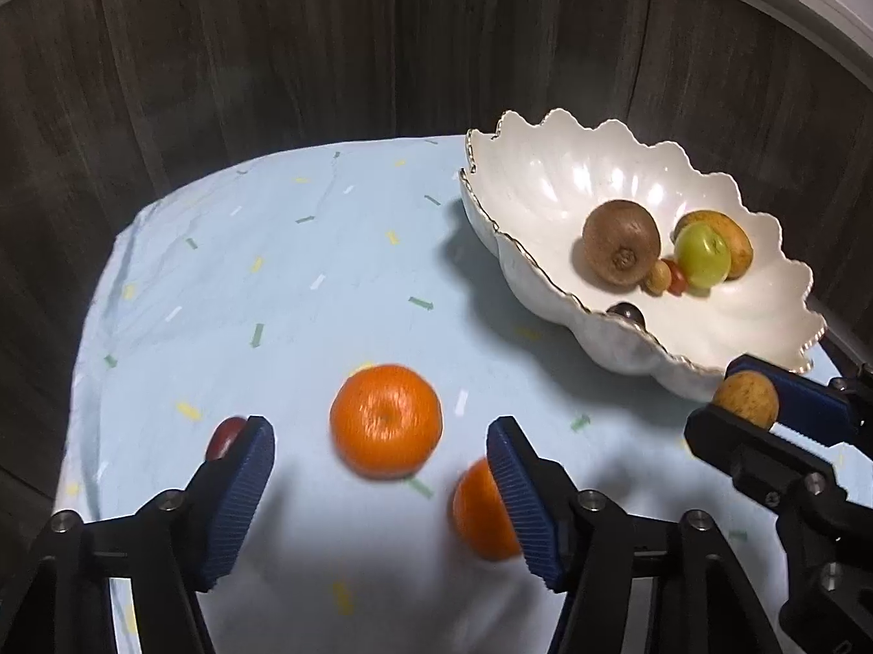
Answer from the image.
If the light blue patterned cloth at pixel column 249, row 290 were dragged vertically to the bottom of the photo, would the bottom-left quarter contain it?
[A] no
[B] yes
Answer:
[B]
If the image were cropped to keep only x >= width / 2, would the part of the light blue patterned cloth at pixel column 249, row 290 be cut out?
[A] yes
[B] no
Answer:
[A]
